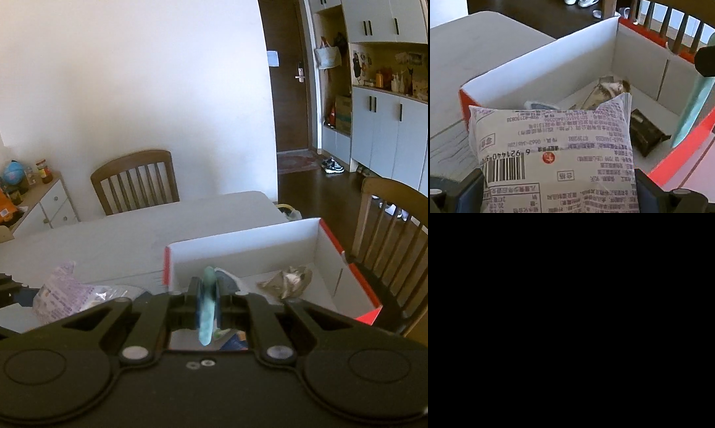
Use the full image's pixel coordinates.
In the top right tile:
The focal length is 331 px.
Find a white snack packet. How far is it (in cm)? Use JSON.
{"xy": [556, 168], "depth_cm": 12.0}
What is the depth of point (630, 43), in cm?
49.9
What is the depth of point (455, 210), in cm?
9.8
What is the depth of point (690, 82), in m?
0.443
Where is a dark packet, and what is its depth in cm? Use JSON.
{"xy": [649, 133], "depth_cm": 41.8}
